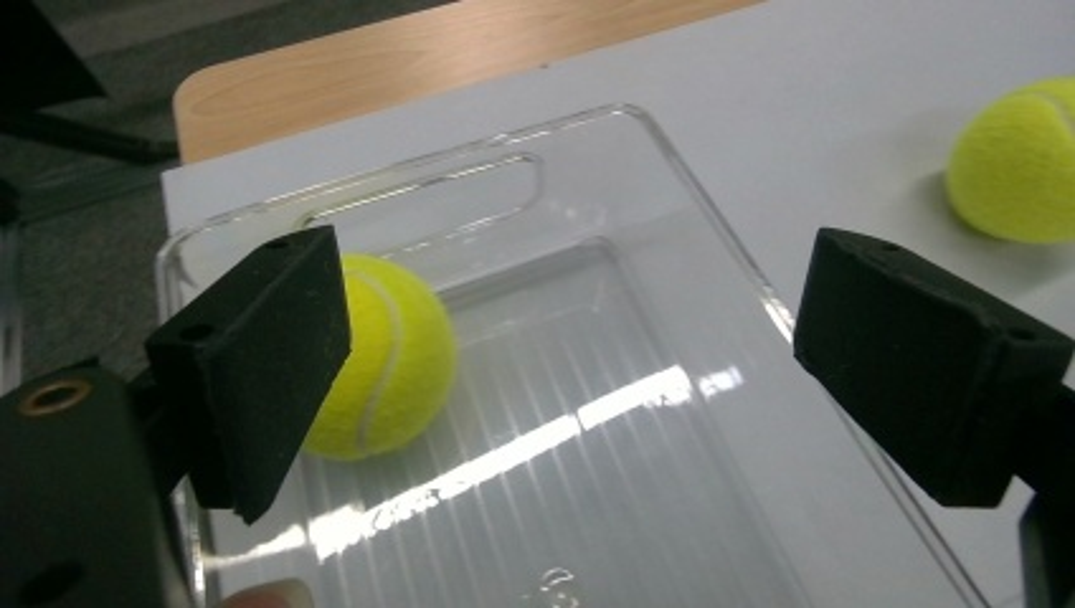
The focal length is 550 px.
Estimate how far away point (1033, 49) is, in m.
0.305
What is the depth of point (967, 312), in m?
0.067
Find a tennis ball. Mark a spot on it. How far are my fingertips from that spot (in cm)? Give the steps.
Where the fingertips would meet: at (561, 280), depth ≈ 10.8 cm
Tennis ball: at (389, 388), depth ≈ 16.3 cm
Ahead = object depth - fingertip depth = 16.3 - 10.8 = 5.5 cm
Right of the fingertips ≈ -4.9 cm
Down from the fingertips ≈ 3.0 cm
Total distance = √(ahead² + right² + down²) = √(5.5² + (-4.9)² + 3.0²) = 8.0 cm
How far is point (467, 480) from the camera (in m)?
0.197
